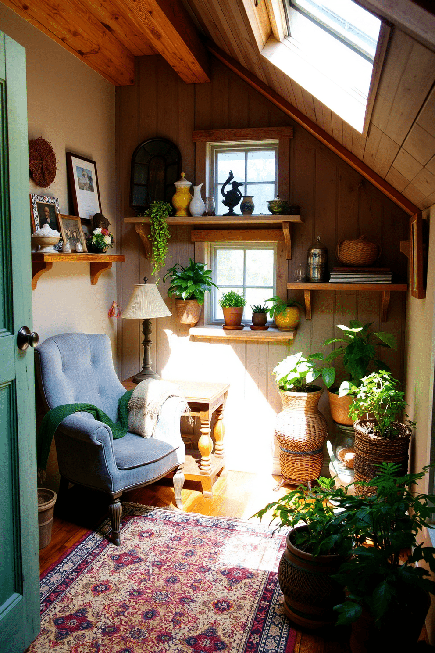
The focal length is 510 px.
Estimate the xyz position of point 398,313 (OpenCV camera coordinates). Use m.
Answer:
(1.17, -0.08, 3.26)

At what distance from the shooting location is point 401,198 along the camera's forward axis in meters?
2.40

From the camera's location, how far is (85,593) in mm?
2182

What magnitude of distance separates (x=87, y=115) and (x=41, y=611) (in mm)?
2834

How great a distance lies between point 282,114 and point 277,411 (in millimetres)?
1990

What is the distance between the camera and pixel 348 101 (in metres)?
2.11

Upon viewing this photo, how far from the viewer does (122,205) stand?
146 inches

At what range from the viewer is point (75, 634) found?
1943 millimetres

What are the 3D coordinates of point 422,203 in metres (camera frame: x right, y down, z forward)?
(0.91, -0.54, 2.25)

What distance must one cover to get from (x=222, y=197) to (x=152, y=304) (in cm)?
96

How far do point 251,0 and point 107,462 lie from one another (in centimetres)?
211

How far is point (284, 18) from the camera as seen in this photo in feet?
7.14

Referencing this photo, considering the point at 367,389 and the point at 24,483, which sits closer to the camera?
the point at 24,483

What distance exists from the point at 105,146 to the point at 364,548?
3.06 metres

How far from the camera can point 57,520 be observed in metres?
2.83

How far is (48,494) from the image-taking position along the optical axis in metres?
2.69

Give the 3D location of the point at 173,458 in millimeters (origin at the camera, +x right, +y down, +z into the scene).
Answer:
(-250, 758, 2910)

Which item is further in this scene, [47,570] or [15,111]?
[47,570]

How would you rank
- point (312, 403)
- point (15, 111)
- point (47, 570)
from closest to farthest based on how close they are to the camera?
point (15, 111), point (47, 570), point (312, 403)

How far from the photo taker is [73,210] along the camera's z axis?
10.4ft

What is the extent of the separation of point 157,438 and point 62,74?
7.34 ft

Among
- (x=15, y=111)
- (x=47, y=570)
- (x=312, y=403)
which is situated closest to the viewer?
(x=15, y=111)

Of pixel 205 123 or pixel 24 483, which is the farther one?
pixel 205 123
